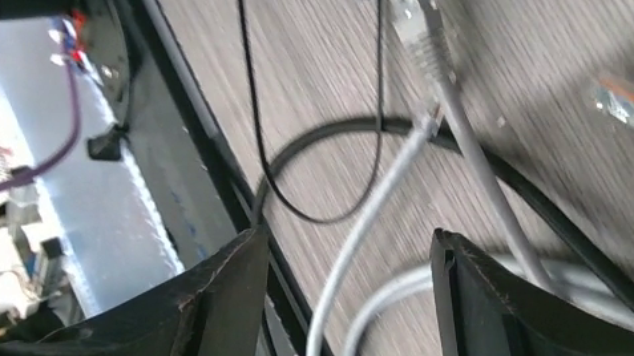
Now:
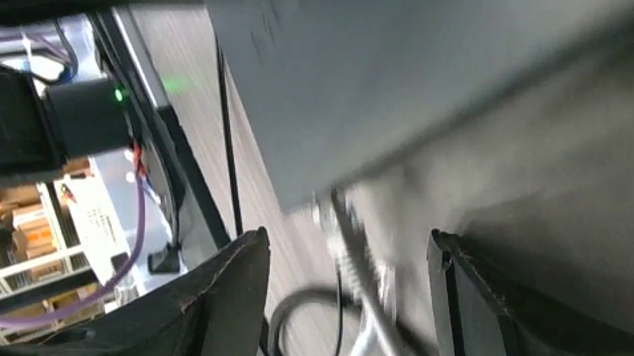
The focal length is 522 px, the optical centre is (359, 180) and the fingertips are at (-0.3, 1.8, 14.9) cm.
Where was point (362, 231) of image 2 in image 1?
[439, 15]
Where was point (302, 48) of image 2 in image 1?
out of view
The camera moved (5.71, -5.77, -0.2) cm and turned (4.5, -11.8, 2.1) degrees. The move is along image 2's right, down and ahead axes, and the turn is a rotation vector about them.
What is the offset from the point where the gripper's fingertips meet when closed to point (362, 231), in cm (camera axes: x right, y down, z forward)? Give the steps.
In image 1: (439, 15)
Lens distortion: small
Without the rotation = (439, 15) rotated by (-4.5, 11.8, -2.1) degrees = (545, 47)
Parallax in y = 47 − 231 = -184 px
Pixels from centre = 47 − 180 = -133 px
Depth = (focal length × move down − pixels from centre × move ahead) / parallax = (522 × (-5.77) − (-133) × (-0.2)) / (-184) = (-3011.94 − 26.6) / (-184) = -3038.54 / (-184) = 16.5 cm
Right of the camera = (x − centre x) × depth / focal length = (362 − 359) × 16.5 / 522 = 0.1 cm
Down from the camera = (y − centre y) × depth / focal length = (231 − 180) × 16.5 / 522 = 1.6 cm
Offset = (right, down, depth) − fingertips = (0.1, 1.6, 16.5) − (-0.3, 1.8, 14.9) = (0.4, -0.2, 1.6) cm
If I closed now, would that point be between the fingertips? maybe
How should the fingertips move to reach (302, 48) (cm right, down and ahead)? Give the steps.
In image 1: out of view, so can't triangulate
Depth ≈ 13.4 cm
Right of the camera = (x − centre x) × depth / focal length = (302 − 359) × 13.4 / 522 = -1.5 cm
Down from the camera = (y − centre y) × depth / focal length = (48 − 180) × 13.4 / 522 = -3.4 cm
Offset = (right, down, depth) − fingertips = (-1.5, -3.4, 13.4) − (-0.3, 1.8, 14.9) = (-1.2, -5.2, -1.5) cm
If I closed now, would that point be between the fingertips? no
